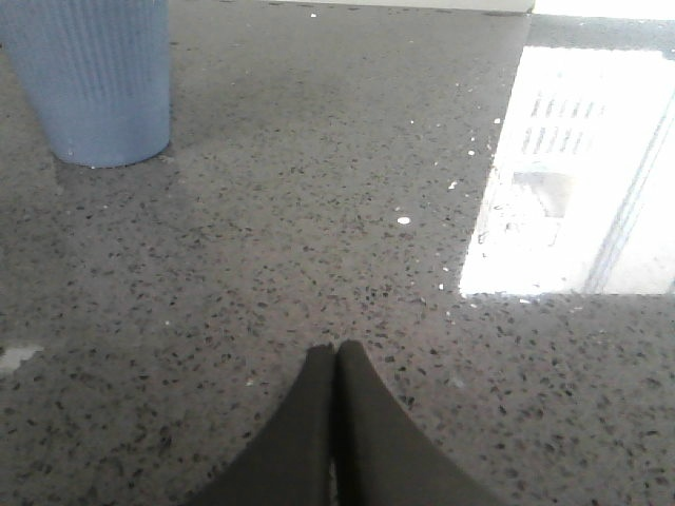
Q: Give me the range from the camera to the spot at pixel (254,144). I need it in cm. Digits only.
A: 27.2
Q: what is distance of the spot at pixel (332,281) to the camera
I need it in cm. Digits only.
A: 19.9
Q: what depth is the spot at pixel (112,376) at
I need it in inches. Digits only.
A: 6.4
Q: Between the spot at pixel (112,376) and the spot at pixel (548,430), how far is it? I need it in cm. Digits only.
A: 13.4
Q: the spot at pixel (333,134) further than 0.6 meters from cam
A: no
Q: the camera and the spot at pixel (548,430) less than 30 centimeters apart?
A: yes
